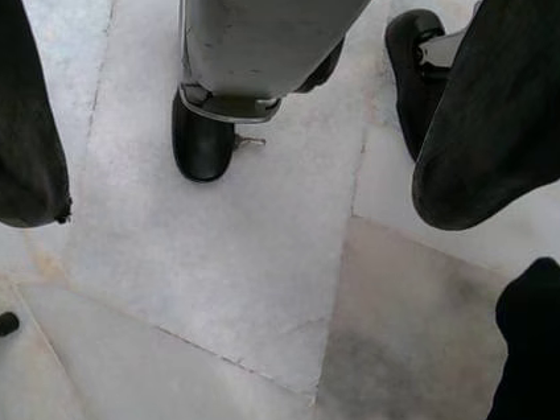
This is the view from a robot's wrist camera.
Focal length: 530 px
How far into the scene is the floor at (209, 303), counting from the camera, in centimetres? ~60.1 centimetres
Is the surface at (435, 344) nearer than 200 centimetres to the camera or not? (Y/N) Y
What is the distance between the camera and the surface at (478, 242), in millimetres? ~667 millimetres
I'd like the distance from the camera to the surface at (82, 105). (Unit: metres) ~0.583 metres
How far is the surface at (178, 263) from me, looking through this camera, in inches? ~23.5 inches
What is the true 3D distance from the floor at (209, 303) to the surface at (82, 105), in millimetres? ~267 millimetres
